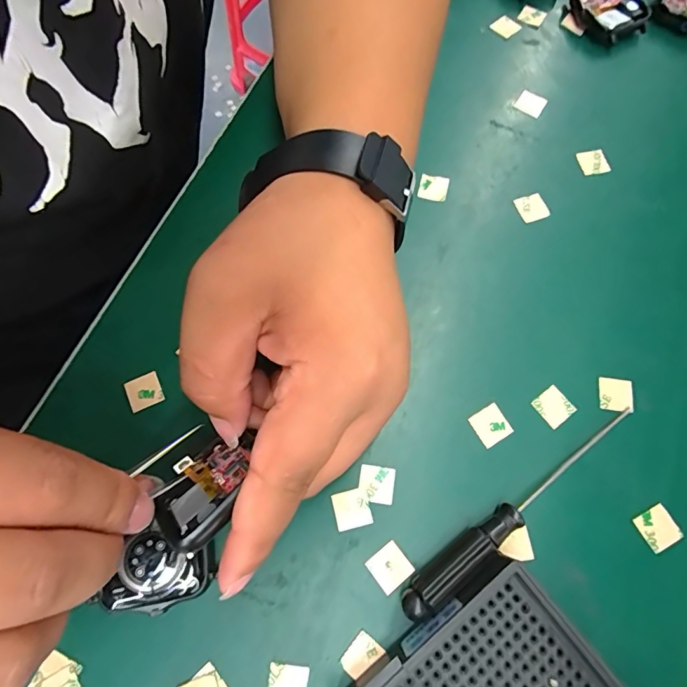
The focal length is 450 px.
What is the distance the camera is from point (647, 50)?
287 mm

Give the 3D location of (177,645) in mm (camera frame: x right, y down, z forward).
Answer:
(-66, 120, 181)

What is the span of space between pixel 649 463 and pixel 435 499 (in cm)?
9.9

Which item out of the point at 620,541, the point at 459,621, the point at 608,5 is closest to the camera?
the point at 459,621

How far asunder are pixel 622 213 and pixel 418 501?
0.191 metres

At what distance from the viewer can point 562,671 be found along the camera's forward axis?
6.58 inches

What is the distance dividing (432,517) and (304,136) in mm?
169

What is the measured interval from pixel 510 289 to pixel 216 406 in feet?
0.531

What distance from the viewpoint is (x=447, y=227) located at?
0.247 meters

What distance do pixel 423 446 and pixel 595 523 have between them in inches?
3.15

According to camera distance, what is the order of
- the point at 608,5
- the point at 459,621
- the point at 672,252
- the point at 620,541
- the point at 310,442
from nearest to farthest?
the point at 310,442
the point at 459,621
the point at 620,541
the point at 672,252
the point at 608,5

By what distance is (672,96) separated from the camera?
10.95 inches

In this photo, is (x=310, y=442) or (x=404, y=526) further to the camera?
(x=404, y=526)

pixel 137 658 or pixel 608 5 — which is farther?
pixel 608 5

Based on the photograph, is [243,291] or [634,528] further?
[634,528]

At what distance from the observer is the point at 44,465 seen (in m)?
0.121

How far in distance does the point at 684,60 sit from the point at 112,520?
15.62 inches

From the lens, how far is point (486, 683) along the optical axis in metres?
0.166

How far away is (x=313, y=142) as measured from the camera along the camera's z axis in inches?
7.23

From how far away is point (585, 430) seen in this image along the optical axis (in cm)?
20.9

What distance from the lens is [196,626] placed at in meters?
0.182

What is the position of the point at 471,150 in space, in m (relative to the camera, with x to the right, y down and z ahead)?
(0.073, -0.111, 0.261)

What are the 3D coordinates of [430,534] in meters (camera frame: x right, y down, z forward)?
(0.037, 0.082, 0.194)
